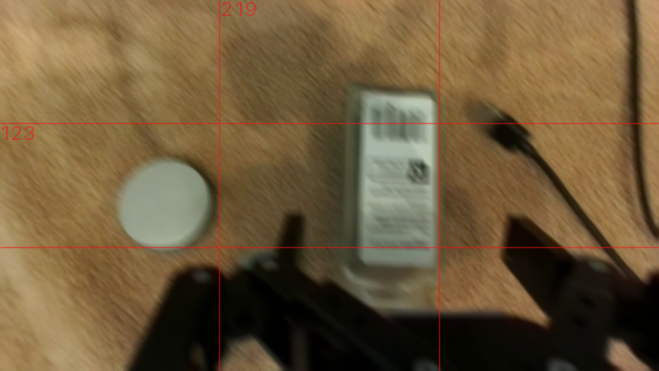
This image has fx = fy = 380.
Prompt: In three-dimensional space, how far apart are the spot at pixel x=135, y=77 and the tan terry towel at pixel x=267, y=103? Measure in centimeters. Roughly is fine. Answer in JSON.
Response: {"result_cm": 7}

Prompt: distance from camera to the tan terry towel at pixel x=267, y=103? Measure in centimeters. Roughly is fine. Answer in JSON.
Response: {"result_cm": 20}

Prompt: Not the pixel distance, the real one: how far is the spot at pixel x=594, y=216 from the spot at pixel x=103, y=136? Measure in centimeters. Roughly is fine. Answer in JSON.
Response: {"result_cm": 26}

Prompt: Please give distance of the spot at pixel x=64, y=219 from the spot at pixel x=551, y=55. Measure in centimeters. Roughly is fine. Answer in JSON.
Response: {"result_cm": 27}

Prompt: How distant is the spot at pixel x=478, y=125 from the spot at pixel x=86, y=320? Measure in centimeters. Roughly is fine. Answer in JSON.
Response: {"result_cm": 22}

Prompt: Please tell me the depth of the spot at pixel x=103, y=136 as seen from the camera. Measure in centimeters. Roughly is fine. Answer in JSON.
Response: {"result_cm": 19}

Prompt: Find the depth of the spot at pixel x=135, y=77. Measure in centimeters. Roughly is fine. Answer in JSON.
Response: {"result_cm": 20}

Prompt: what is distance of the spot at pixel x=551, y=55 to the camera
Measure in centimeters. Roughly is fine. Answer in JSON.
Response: {"result_cm": 21}

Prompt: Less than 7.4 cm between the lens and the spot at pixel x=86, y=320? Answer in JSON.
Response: {"result": false}

